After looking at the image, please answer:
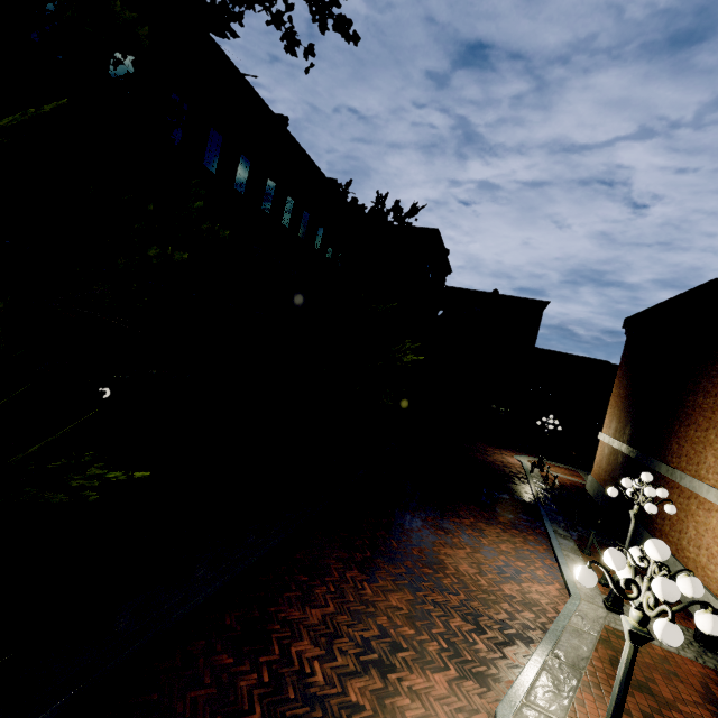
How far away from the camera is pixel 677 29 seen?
77.2 metres

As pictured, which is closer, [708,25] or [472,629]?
[472,629]

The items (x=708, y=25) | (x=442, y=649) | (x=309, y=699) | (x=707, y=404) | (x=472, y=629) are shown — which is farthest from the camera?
(x=708, y=25)

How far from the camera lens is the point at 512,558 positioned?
11195 mm

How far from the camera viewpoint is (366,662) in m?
6.27

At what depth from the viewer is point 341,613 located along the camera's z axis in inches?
287

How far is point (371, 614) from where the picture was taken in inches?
293

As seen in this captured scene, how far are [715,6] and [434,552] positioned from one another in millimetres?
122634

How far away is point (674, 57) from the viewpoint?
79.4 metres

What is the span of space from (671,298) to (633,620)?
1658 cm

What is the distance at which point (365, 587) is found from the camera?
8.23 metres

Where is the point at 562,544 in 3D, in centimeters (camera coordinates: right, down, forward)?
(721, 658, 1272)

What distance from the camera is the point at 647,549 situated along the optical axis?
4379 millimetres

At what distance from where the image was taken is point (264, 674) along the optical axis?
18.4ft

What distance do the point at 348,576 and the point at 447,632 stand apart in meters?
2.39

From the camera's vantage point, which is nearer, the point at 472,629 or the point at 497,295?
the point at 472,629

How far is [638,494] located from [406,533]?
6.41 meters

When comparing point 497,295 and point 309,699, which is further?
point 497,295

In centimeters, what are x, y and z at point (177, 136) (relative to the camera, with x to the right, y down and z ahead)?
(-579, -711, 1147)

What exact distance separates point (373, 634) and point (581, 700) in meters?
3.80

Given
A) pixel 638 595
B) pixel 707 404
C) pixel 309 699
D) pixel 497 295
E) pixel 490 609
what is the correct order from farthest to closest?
1. pixel 497 295
2. pixel 707 404
3. pixel 490 609
4. pixel 309 699
5. pixel 638 595

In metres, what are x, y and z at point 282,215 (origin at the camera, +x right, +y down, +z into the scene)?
(-3.66, -6.82, 17.11)

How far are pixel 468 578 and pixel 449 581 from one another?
0.70m
